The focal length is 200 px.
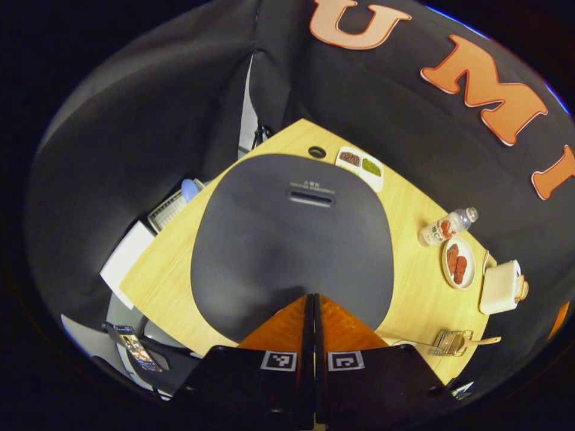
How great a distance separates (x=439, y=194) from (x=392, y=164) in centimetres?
22.5

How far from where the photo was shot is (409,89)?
35.0 centimetres

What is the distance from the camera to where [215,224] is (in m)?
0.179

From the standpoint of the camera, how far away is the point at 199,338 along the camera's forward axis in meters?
0.243

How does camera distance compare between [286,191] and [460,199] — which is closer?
[286,191]

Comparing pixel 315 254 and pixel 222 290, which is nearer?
pixel 222 290

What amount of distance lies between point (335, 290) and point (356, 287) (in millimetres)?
23

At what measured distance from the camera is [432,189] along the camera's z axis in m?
0.545

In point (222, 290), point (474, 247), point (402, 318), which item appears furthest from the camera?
point (474, 247)

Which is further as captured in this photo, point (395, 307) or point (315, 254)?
point (395, 307)

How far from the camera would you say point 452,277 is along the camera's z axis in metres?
0.390

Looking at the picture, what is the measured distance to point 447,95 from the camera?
0.277m

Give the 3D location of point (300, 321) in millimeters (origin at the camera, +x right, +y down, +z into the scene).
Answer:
(6, 74, 101)

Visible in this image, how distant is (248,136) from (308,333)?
1.138 meters

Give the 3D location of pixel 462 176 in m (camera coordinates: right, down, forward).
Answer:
(0.557, -0.149, 0.415)

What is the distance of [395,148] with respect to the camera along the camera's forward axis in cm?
55.5

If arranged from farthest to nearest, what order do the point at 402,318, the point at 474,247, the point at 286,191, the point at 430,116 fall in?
1. the point at 474,247
2. the point at 430,116
3. the point at 402,318
4. the point at 286,191

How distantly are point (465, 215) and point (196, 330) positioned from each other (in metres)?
0.615

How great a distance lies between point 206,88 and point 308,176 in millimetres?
664

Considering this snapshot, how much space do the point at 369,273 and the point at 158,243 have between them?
0.376m

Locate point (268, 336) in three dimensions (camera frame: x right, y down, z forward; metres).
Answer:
(-0.013, 0.074, 0.084)

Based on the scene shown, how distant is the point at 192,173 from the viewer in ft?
2.987

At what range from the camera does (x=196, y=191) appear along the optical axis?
951 mm
